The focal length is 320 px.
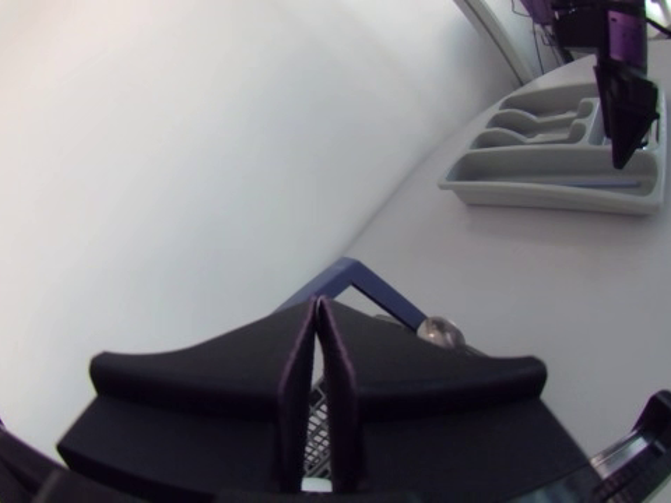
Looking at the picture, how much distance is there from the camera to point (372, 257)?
59.9 centimetres

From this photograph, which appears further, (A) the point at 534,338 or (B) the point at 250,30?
(B) the point at 250,30

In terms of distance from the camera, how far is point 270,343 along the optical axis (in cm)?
6.2

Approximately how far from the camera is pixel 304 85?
64.6 cm

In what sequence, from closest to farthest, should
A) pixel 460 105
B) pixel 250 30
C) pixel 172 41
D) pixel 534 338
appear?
pixel 534 338, pixel 172 41, pixel 250 30, pixel 460 105

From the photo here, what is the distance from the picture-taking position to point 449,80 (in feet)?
2.72

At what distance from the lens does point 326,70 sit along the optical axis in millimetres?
665

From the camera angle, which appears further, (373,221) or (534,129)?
(373,221)

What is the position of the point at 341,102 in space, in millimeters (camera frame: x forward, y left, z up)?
(689, -18, 350)

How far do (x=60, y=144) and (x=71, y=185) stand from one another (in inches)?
3.69

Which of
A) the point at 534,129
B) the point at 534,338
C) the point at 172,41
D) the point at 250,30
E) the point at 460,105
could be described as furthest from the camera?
the point at 460,105

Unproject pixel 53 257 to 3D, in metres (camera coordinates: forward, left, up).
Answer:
(0.453, 0.565, -0.027)

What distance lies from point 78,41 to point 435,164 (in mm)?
891

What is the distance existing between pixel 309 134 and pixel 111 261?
0.50m

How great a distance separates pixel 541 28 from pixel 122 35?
4.644 feet

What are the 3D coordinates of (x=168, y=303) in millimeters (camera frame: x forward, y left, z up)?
(571, 334, -111)

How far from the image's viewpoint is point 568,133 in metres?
0.36

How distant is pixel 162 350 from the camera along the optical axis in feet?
1.87

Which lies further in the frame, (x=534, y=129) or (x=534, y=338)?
(x=534, y=129)

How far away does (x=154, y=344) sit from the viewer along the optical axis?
0.56m

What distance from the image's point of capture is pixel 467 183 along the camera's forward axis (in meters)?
0.43

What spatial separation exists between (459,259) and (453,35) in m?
0.87

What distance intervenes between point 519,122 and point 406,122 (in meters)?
0.35
